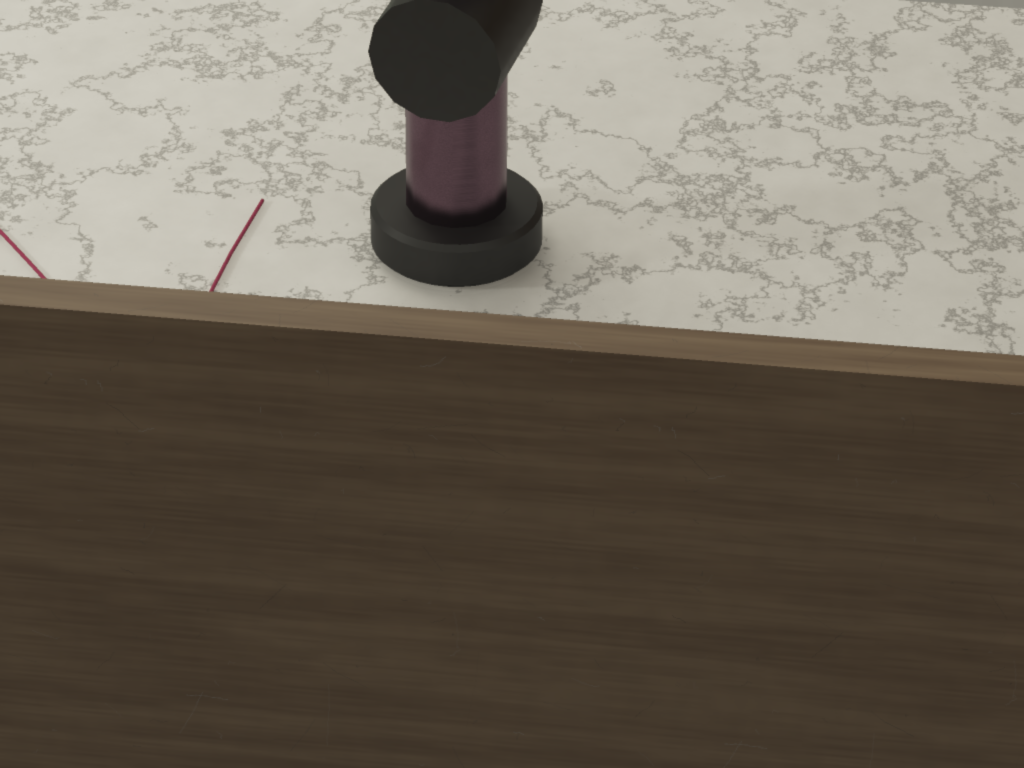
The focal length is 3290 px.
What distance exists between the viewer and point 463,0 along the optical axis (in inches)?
85.77

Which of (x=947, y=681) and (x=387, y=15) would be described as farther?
(x=387, y=15)

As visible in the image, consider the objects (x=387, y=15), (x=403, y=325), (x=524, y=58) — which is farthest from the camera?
(x=524, y=58)

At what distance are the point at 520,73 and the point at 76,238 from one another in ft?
1.297

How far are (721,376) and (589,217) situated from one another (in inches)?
44.48

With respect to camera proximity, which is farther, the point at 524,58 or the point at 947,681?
the point at 524,58

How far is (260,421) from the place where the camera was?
1.283m

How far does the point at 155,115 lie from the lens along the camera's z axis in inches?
97.52

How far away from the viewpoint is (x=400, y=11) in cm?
218.3

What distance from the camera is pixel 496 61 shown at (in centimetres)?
218.3

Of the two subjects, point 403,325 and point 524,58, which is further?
point 524,58

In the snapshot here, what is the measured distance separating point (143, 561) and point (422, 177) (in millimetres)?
973

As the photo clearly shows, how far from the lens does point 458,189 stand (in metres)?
2.271

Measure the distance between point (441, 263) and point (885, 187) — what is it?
0.351m

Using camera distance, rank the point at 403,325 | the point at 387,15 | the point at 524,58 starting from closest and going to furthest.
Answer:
the point at 403,325, the point at 387,15, the point at 524,58

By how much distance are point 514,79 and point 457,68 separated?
33.4cm

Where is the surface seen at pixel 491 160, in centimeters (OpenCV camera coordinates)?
(-1.4, -15.4, 226.9)

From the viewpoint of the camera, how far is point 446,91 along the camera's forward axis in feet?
7.244

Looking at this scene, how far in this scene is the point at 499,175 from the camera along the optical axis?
2.284m

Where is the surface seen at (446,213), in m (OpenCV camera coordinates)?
(-0.045, -0.118, 2.283)

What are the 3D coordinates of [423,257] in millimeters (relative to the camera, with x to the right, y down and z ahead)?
(-61, -87, 2278)

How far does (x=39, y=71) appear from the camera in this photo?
2.529 meters

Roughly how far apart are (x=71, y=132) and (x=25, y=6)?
0.201 meters
